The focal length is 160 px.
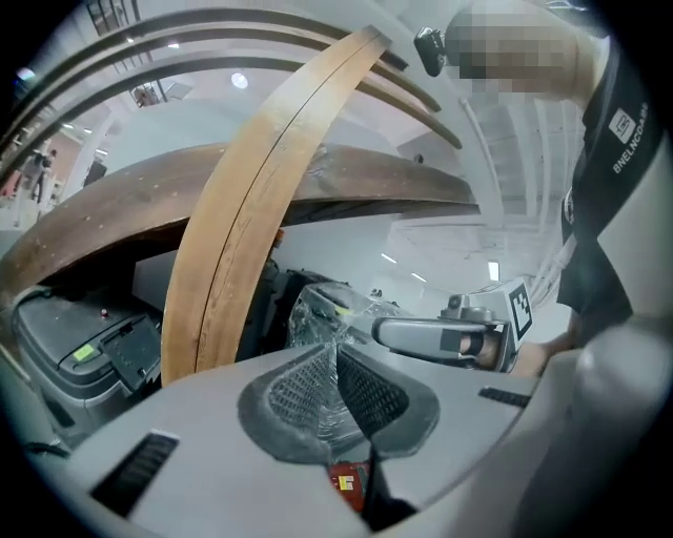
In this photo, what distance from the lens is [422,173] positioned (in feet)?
2.518

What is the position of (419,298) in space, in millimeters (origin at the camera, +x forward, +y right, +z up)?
(4184, 2357, -915)

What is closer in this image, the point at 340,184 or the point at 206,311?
the point at 206,311

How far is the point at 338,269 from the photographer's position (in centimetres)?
218.0

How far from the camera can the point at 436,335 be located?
0.399 feet

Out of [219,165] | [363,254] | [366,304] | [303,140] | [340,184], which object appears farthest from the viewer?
[363,254]

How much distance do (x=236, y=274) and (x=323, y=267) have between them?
5.838ft

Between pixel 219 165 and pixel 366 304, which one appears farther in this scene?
pixel 366 304

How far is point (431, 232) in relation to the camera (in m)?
2.504

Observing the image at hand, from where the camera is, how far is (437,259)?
319.3 cm

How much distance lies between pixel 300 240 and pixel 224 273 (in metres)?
1.622

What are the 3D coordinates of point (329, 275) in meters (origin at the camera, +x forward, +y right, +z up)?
(2.119, -0.089, -0.120)

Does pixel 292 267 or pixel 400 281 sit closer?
pixel 292 267

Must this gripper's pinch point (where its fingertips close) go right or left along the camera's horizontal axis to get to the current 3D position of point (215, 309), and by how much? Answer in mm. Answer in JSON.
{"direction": "left", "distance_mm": 233}

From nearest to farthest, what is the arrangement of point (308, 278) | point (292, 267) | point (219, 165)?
point (219, 165), point (308, 278), point (292, 267)

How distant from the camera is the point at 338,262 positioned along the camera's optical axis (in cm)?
216.3

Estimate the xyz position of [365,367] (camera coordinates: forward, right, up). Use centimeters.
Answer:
(7.7, 1.6, -5.5)

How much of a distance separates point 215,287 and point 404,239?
11.295ft

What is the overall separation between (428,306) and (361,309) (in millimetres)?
4094

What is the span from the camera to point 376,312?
72.6 centimetres

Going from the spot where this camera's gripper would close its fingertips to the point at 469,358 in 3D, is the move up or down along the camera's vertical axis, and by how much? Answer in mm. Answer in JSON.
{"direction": "down", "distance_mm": 33}

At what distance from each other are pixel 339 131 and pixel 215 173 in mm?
2813

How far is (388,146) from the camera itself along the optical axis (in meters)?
2.761

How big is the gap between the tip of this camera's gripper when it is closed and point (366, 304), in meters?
0.707

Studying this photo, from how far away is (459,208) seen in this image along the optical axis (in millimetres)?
1712

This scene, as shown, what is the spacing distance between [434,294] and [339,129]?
4368 millimetres

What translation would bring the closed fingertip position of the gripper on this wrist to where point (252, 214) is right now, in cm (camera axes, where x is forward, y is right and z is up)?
(15.3, -16.0, 14.8)
